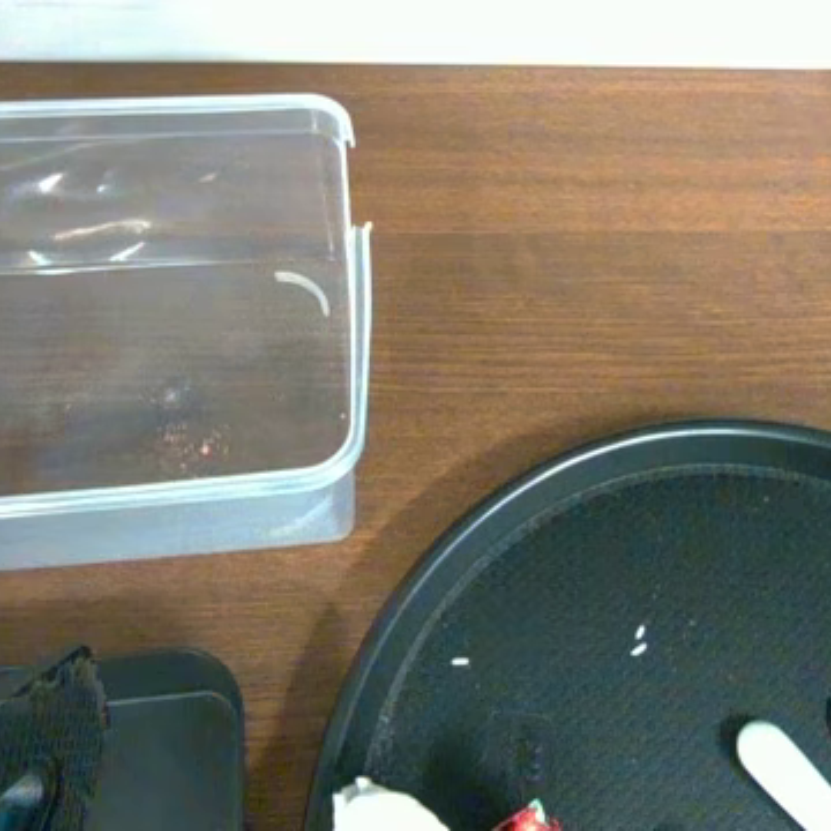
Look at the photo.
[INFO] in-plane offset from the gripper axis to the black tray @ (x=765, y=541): right 13 cm, down 13 cm
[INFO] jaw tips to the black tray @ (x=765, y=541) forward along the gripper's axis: 21 cm
